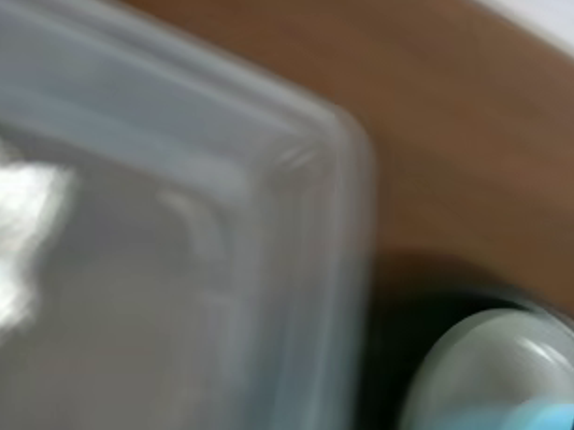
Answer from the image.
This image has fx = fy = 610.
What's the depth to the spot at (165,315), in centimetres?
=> 28.7
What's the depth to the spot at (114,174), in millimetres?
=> 295
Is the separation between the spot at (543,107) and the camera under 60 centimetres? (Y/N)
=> Y
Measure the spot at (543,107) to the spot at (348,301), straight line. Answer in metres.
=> 0.239
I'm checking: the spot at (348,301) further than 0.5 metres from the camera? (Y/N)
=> N
